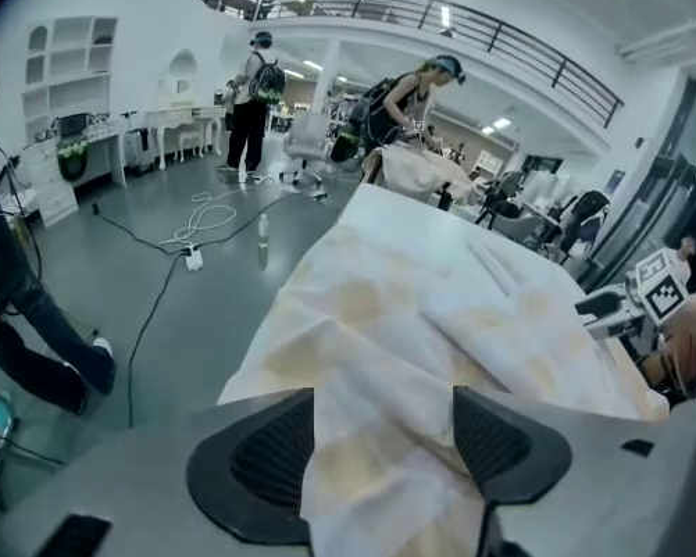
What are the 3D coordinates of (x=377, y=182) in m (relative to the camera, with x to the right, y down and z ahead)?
(0.184, -0.659, 1.361)

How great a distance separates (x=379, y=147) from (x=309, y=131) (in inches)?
66.46

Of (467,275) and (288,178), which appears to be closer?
(467,275)

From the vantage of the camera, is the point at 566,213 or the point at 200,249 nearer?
the point at 200,249

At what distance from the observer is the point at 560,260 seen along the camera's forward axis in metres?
2.276

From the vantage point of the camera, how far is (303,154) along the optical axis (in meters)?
2.374

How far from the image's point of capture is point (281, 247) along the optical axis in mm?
1479

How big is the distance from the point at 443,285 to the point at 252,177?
2823 millimetres

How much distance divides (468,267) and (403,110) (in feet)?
5.201

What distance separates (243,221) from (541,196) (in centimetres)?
510.1

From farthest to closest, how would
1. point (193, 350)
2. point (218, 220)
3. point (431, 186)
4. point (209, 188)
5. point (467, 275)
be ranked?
point (209, 188) > point (218, 220) > point (431, 186) > point (193, 350) > point (467, 275)

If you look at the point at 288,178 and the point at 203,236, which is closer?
the point at 203,236

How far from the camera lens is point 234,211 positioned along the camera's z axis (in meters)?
1.713

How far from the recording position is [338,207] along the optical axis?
225.4 centimetres

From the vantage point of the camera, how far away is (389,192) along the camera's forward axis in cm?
47.9

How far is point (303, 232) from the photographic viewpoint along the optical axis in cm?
170.6

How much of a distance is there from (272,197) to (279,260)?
102.9cm

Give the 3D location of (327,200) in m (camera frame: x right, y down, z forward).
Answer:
(-0.248, -0.876, 2.322)

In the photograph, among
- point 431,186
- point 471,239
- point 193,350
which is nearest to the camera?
point 471,239

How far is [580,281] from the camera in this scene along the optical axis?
2137mm

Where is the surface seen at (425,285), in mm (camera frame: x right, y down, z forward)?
(94, 8, 242)

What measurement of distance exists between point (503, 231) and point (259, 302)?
1801 mm

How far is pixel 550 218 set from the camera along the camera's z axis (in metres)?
2.126
